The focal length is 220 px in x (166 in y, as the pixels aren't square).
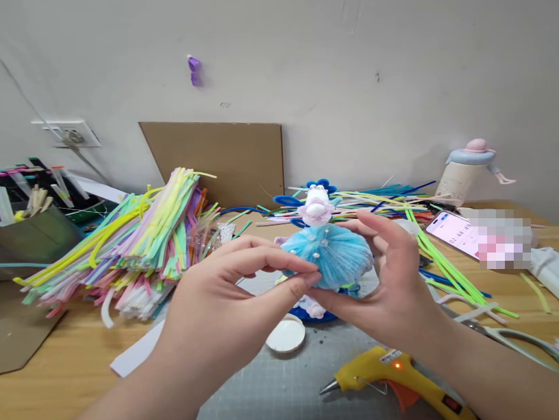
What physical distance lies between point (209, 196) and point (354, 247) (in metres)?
0.51

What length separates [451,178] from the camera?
0.48m

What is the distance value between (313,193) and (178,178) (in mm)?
410

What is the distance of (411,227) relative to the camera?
43.0 cm

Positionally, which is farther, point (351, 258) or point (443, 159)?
point (443, 159)

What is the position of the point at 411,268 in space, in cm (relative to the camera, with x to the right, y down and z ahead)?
(8.9, 5.3, 13.7)

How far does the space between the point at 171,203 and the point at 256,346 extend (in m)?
0.41

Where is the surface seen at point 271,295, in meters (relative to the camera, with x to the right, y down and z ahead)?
(-0.005, 0.071, 0.136)

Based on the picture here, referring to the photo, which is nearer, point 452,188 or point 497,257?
point 497,257

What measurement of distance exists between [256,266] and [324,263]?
5.2cm

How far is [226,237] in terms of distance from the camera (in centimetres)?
50.1

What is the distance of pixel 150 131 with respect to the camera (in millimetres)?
519

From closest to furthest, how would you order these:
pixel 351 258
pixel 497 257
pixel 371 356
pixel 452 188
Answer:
1. pixel 351 258
2. pixel 371 356
3. pixel 497 257
4. pixel 452 188

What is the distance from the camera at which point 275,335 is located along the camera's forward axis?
0.962 ft

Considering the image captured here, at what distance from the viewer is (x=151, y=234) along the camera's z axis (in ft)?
1.29

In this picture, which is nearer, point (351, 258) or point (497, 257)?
point (351, 258)

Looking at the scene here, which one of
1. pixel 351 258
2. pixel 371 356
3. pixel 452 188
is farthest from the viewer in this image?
pixel 452 188

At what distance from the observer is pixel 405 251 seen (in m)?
0.13

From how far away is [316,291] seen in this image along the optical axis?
16.8cm

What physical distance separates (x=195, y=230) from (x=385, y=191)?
0.48m

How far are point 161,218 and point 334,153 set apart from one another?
16.33 inches

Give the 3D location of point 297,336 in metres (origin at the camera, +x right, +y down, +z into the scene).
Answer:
(0.025, 0.226, 0.286)

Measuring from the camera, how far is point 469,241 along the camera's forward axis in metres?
0.39
